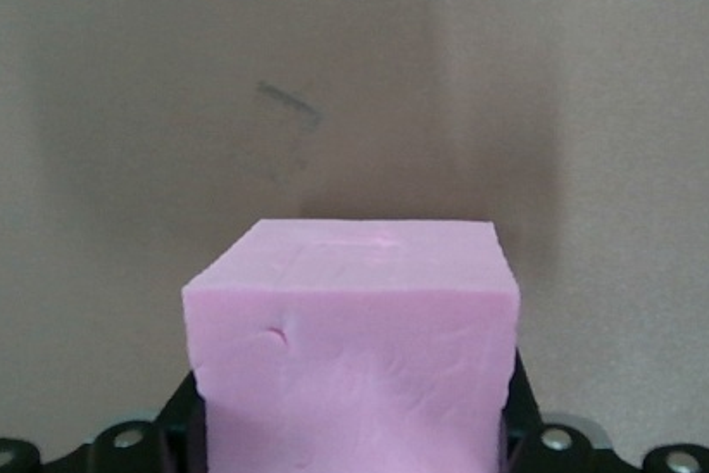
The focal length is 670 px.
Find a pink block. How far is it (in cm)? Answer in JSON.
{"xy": [351, 342], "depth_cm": 12.7}
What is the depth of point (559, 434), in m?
0.115
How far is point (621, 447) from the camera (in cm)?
18.3
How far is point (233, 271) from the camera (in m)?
0.134
